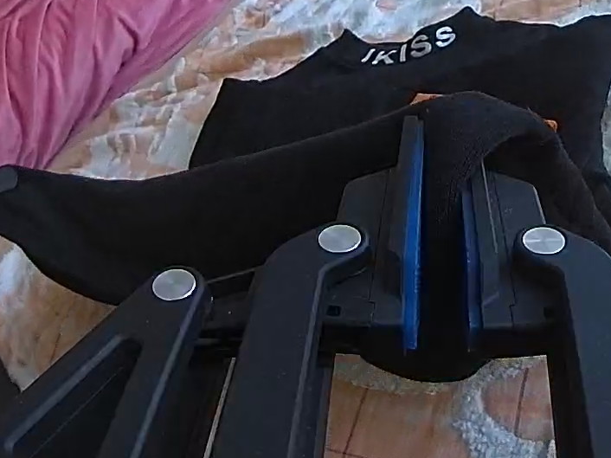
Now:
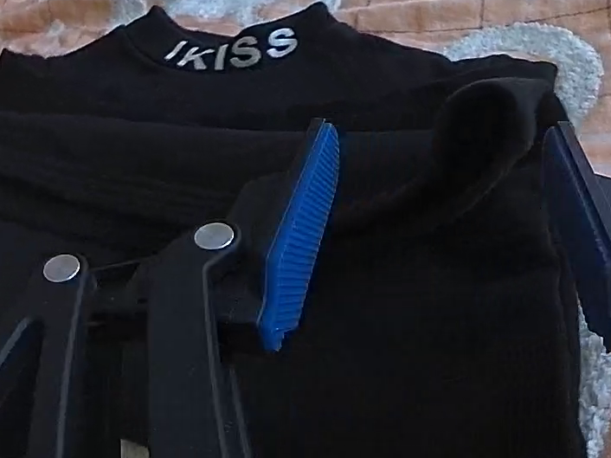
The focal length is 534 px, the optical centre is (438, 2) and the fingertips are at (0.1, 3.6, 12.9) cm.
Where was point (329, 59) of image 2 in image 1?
[478, 40]
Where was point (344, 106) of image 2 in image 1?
[492, 63]
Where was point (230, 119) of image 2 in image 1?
[420, 85]
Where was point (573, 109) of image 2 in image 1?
out of view
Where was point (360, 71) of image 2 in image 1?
[500, 43]
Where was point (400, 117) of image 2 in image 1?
[529, 61]
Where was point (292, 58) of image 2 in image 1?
[453, 44]
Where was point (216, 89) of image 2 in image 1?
[404, 72]
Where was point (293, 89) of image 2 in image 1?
[457, 61]
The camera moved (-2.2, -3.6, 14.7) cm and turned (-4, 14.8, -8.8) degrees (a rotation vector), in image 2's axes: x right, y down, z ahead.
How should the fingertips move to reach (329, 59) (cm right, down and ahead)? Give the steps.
Match in image 1: (478, 40)
Lens distortion: small
With the camera's turn undone = (478, 40) rotated by (4, -14.8, 8.8) degrees = (336, -2)
Parallax in y = -2 - 59 = -61 px
Pixels from centre = -2 - 2 = -4 px
Depth = (focal length × move down - pixels from centre × move ahead) / parallax = (534 × (-3.6) - (-4) × 14.7) / (-61) = (-1922.4 - (-58.8)) / (-61) = -1863.6 / (-61) = 30.6 cm
Right of the camera ≈ -6.4 cm
Down from the camera ≈ 3.3 cm
Offset = (right, down, depth) - fingertips = (-6.4, 3.3, 30.6) - (0.1, 3.6, 12.9) = (-6.5, -0.3, 17.7) cm
If I closed now, would that point be between the fingertips? no
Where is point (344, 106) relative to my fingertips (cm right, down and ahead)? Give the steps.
Match in image 1: (492, 63)
Lens distortion: small
With the camera's turn undone = (492, 63) rotated by (4, -14.8, 8.8) degrees = (347, 23)
Parallax in y = 23 - 106 = -83 px
Pixels from centre = 23 - 2 = 21 px
Depth = (focal length × move down - pixels from centre × move ahead) / parallax = (534 × (-3.6) - 21 × 14.7) / (-83) = (-1922.4 - 308.7) / (-83) = -2231.1 / (-83) = 26.9 cm
Right of the camera ≈ -4.9 cm
Down from the camera ≈ 5.4 cm
Offset = (right, down, depth) - fingertips = (-4.9, 5.4, 26.9) - (0.1, 3.6, 12.9) = (-5.0, 1.8, 14.0) cm
If I closed now, would that point be between the fingertips? no
